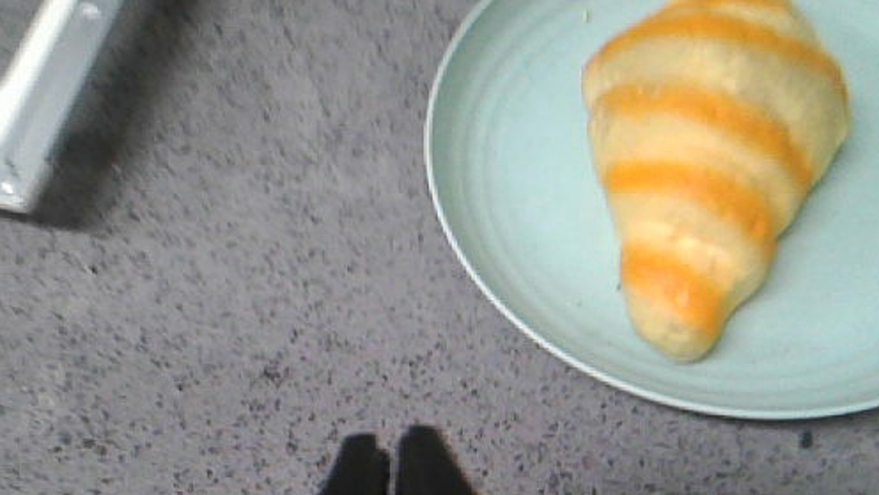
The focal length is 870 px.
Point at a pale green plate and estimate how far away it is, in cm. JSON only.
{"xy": [520, 192], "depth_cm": 30.7}
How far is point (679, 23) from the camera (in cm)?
27.5
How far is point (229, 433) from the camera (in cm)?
28.4
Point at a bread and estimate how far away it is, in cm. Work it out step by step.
Location: (715, 137)
Edge pixels: (601, 185), (850, 128)
Span in the image = √((850 - 601)² + (185 - 128)²) = 255 px
Real span ≈ 7.8 cm
Distance = focal length × real span / span in the image = 870 × 7.8 / 255 = 26.6 cm
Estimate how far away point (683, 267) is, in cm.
25.8
